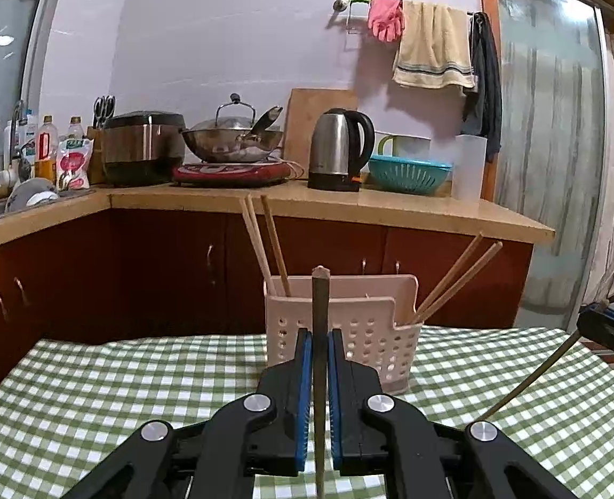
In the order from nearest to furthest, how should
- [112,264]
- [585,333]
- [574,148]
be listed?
[585,333]
[112,264]
[574,148]

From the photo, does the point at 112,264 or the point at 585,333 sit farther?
the point at 112,264

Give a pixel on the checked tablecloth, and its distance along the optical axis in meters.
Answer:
[106, 394], 0.338 meters

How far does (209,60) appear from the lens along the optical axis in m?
1.182

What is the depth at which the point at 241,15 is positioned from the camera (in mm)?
1109

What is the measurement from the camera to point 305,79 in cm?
115.2

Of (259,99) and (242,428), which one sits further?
(259,99)

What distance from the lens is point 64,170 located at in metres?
0.869

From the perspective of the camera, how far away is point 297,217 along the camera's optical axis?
27.60 inches

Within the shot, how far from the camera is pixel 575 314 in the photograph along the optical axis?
130.1cm

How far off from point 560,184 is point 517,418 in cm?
151.4

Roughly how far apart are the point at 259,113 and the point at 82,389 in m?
1.139

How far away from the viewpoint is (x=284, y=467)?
63 millimetres

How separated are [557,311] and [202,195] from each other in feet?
6.096

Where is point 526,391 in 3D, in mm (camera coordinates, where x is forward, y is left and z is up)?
(367, -318, -206)

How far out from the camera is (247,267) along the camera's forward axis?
76.8 cm

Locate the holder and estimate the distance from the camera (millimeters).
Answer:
[363,330], 344 millimeters

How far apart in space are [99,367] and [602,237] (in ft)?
6.830

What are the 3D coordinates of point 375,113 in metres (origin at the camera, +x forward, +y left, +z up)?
(1.147, -0.255, 0.512)
